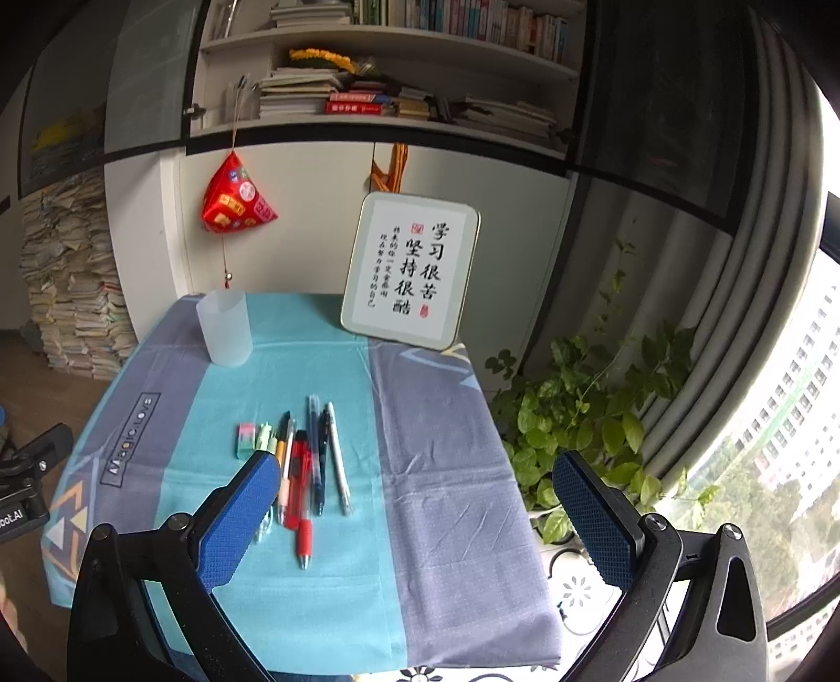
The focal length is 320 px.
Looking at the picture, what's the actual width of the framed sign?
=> 0.193 m wide.
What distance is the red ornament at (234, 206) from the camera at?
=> 0.569 m from the camera.
